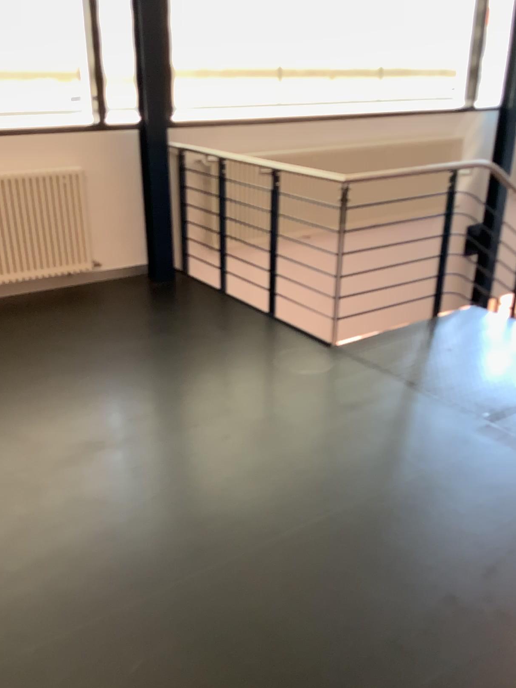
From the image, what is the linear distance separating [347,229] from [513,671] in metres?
2.67

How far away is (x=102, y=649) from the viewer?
6.18ft

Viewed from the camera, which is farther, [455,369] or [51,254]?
[51,254]

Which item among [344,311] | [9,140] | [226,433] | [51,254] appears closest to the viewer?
[226,433]

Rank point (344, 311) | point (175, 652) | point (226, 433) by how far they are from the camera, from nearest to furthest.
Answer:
point (175, 652), point (226, 433), point (344, 311)

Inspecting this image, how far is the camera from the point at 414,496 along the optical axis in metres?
2.60

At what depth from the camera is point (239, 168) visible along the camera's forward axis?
179 inches

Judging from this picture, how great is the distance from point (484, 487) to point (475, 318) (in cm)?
202

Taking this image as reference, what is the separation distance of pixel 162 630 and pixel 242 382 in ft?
5.63

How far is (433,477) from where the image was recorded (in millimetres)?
2728

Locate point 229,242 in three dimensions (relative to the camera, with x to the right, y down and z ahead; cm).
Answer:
(-20, -73, 480)

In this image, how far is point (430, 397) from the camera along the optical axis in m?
3.40

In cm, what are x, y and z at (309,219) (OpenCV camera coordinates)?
(32, -78, 417)

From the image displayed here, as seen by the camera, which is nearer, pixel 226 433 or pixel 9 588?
pixel 9 588

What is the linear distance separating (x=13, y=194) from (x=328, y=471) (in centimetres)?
306

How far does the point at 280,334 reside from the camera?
4187 millimetres

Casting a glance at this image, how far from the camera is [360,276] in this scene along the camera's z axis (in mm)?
4099

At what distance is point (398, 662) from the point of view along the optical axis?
185 cm

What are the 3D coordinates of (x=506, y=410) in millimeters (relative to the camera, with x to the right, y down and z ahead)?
(1218, 327, 3264)

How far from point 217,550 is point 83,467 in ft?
2.53

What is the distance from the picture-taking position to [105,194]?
195 inches

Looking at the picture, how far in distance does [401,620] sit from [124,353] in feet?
7.74

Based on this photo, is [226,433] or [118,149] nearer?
[226,433]
